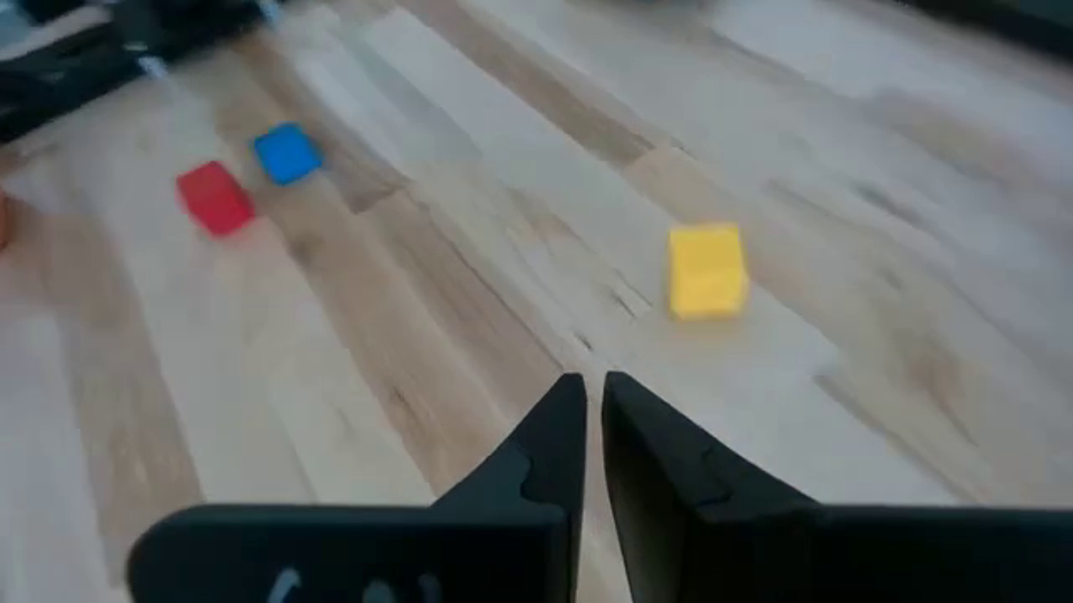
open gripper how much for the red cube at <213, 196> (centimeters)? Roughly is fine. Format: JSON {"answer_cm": 3}
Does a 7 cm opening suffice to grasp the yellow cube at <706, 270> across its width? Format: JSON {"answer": true}
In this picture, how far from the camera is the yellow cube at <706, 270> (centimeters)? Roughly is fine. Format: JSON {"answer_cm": 23}
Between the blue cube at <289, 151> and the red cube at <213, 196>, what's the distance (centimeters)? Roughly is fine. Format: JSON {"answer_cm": 5}
